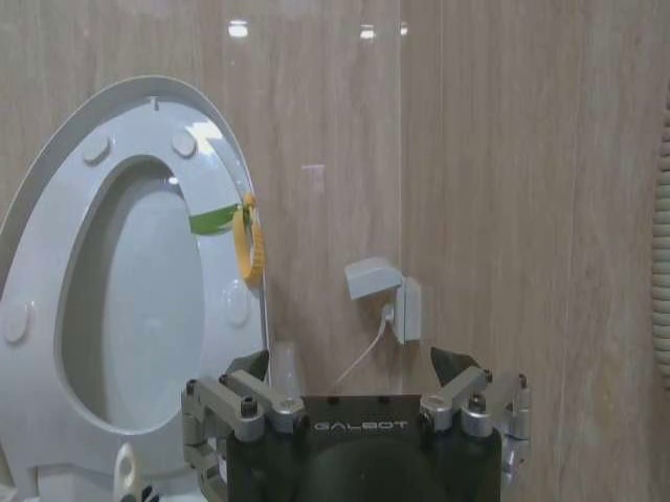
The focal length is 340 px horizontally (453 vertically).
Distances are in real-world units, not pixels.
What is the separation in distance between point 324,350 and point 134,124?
502mm

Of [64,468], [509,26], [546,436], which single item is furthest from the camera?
[64,468]

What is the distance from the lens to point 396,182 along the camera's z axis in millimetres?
785

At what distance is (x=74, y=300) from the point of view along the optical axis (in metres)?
0.50

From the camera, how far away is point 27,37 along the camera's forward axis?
72.5 centimetres

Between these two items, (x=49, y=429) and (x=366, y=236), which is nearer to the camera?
(x=49, y=429)

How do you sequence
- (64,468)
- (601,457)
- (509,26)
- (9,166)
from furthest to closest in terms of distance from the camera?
(9,166), (64,468), (509,26), (601,457)

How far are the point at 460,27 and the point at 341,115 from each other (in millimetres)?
303

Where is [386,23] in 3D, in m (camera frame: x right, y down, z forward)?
(0.104, -0.400, 0.777)

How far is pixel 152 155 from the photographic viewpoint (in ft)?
1.63

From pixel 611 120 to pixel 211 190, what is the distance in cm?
46.1

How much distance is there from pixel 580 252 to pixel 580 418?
4.37 inches

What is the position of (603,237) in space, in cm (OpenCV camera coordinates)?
(21.7, -1.1, 27.9)

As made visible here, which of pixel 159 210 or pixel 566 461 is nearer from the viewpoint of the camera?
pixel 566 461

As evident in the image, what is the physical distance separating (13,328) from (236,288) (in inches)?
11.49

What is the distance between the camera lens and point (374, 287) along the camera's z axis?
638mm

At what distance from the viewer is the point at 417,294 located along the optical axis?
0.62 m

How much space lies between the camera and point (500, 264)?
423 mm

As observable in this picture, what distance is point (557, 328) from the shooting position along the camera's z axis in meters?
0.33

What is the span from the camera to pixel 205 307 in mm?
467

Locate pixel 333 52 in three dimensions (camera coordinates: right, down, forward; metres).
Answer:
(-0.018, -0.347, 0.771)

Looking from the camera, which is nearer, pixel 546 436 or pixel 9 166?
pixel 546 436

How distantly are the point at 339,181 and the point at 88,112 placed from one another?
1.549 ft
